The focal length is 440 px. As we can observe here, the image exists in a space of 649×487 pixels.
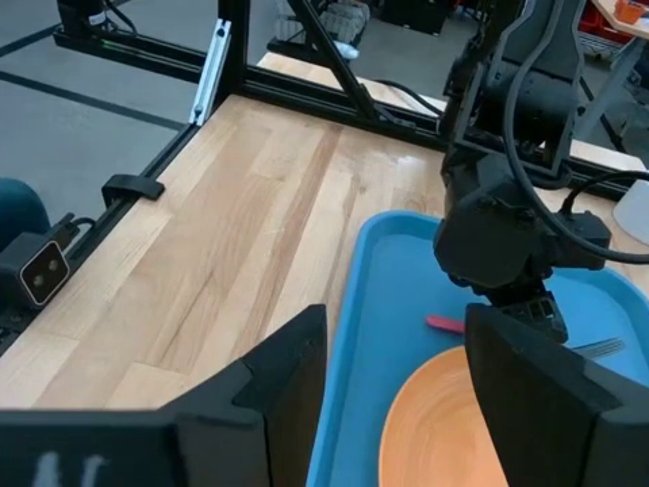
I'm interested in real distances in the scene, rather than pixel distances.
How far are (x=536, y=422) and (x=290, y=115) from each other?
62.7 cm

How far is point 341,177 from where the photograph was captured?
565 millimetres

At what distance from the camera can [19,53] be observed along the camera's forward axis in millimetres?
2219

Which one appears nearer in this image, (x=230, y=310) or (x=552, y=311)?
(x=552, y=311)

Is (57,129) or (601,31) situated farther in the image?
(601,31)

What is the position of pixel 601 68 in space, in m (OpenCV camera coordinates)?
(2.259, -1.431, 3.425)

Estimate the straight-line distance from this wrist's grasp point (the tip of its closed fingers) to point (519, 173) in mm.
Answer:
180

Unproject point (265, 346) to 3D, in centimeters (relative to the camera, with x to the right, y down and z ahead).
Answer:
(-1.1, 1.9, 8.1)

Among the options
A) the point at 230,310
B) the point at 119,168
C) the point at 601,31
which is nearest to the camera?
the point at 230,310

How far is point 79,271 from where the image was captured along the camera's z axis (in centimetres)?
40.1

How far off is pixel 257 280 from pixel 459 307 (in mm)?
204

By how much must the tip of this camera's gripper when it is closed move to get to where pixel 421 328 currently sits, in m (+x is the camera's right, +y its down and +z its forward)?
(0.075, 0.062, 0.307)

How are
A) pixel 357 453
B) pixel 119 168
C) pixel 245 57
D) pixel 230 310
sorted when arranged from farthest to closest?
pixel 119 168 → pixel 245 57 → pixel 230 310 → pixel 357 453

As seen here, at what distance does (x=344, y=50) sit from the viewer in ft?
8.485

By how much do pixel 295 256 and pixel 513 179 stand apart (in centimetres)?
25.2

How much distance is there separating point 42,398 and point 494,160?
351mm

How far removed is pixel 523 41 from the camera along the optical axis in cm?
28.8

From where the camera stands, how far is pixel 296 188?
534mm

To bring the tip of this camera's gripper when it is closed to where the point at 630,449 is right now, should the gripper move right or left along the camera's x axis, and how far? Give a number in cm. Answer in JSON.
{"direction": "right", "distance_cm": 1.8}

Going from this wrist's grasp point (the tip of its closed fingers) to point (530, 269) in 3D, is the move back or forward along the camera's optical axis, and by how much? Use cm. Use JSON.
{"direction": "forward", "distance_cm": 19.9}

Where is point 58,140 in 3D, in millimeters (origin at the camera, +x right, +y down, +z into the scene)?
(-1054, -411, 1806)

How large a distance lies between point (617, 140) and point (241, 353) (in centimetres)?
301.8

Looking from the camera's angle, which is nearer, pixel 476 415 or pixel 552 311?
pixel 552 311

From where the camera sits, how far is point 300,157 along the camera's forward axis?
58.1cm

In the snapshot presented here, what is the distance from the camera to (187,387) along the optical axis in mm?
342

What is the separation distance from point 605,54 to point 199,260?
4205mm

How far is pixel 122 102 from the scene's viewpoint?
2077 millimetres
